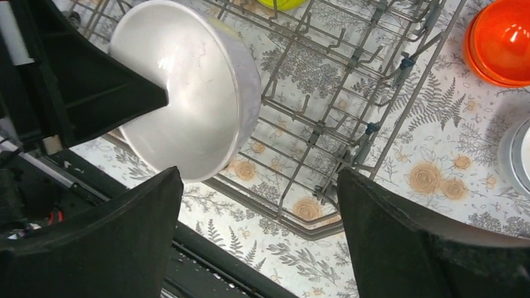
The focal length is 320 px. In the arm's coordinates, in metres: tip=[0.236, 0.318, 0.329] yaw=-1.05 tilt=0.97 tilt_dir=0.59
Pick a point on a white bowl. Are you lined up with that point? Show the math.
White bowl: at (172, 43)
Going straight down, the gripper lands at: (284, 166)
Error right in the picture: about -0.065 m
Error up in the picture: about 0.086 m
Picture right, in the arm's axes = (cos(yaw), sin(yaw)) = (cos(-1.05), sin(-1.05)) = (0.498, -0.867)
Picture up, in the arm's axes = (-sin(yaw), cos(yaw)) = (0.867, 0.498)
Move = error right * picture right + error up * picture up = -0.065 * (0.498, -0.867) + 0.086 * (0.867, 0.498) = (0.042, 0.099) m
New position = tip + move = (0.236, 0.318) + (0.042, 0.099) = (0.278, 0.417) m
Length of the move = sqrt(0.042^2 + 0.099^2) = 0.108 m
Lined up (within 0.02 m)? 0.108 >= 0.02, so no
